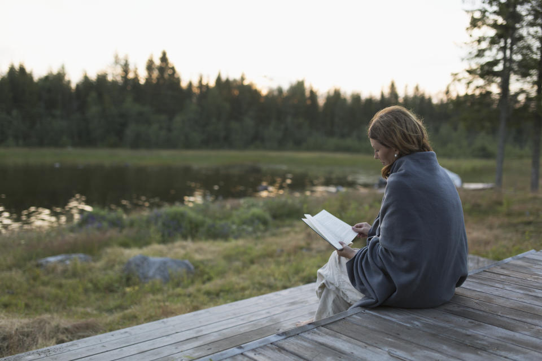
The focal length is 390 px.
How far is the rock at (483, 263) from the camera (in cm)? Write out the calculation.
Edges: (468, 256), (496, 261)
Real size ~ 36.6 cm
Size in pixels = sqrt((496 - 468)**2 + (261 - 256)**2) = 28 px
Distance = focal length * real size / size in pixels = 390 * 36.6 / 28 = 509.8 cm
